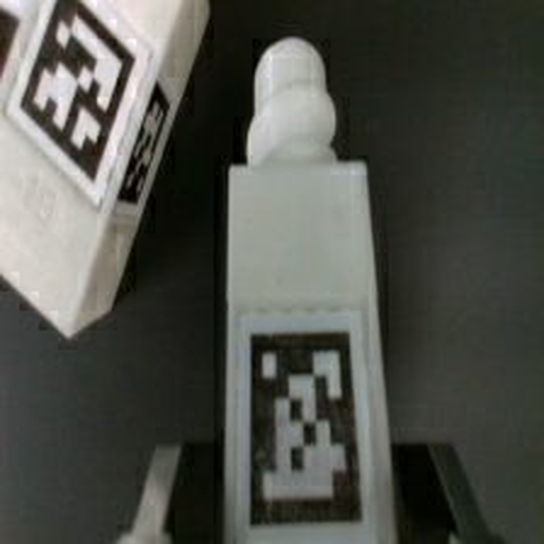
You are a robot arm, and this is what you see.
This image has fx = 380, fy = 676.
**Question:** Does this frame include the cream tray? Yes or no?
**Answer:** no

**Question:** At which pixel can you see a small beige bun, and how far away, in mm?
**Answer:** I can't see the small beige bun here.

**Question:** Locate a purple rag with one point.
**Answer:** No purple rag in view, so I can't say.

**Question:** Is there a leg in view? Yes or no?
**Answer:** yes

